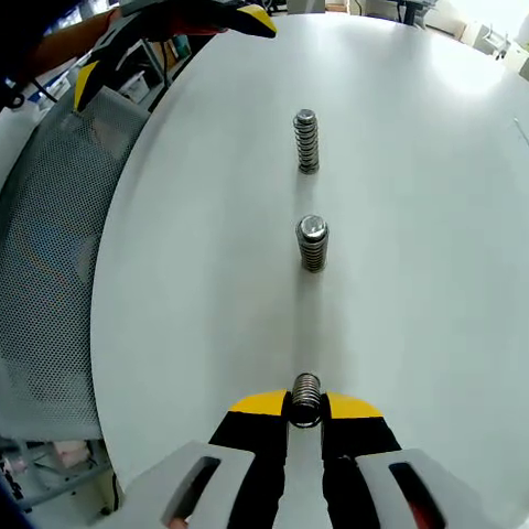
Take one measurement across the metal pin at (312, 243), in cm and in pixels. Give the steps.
Physical size: about 1.4 cm
Edge pixels: (299, 243), (327, 243)
Size in the image = 327 - 299 = 28 px
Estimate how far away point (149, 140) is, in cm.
20.4
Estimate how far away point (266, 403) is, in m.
0.091
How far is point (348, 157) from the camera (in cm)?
17.7
